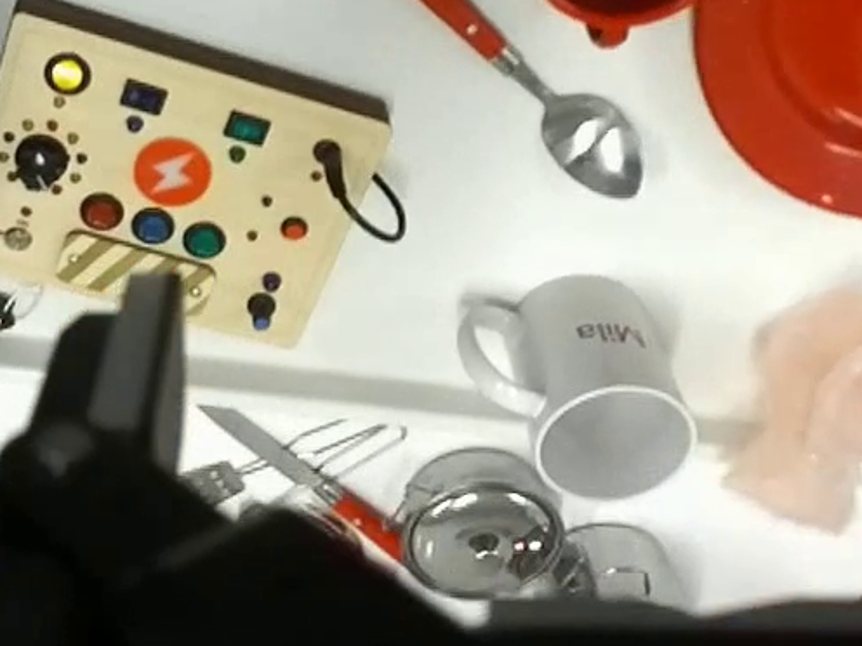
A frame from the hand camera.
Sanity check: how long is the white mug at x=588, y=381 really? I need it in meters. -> 0.120 m.
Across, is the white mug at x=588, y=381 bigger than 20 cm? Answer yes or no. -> No.
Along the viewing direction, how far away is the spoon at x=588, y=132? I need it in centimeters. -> 65.9 cm.
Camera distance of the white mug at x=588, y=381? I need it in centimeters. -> 64.5 cm.
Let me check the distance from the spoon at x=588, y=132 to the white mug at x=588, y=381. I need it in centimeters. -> 12.7 cm.
